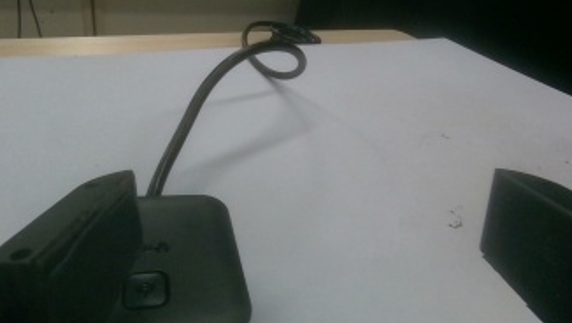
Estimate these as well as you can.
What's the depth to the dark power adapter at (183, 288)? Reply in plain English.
Looking through the camera, the dark power adapter at (183, 288) is about 0.114 meters away.
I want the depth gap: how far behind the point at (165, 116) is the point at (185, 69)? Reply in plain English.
Measured from the camera, the point at (185, 69) sits behind the point at (165, 116) by 0.075 meters.
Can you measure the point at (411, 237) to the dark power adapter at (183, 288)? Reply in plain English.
The Euclidean distance from the point at (411, 237) to the dark power adapter at (183, 288) measures 0.170 meters.
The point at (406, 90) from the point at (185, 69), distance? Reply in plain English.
The direct distance between the point at (406, 90) and the point at (185, 69) works out to 0.248 meters.
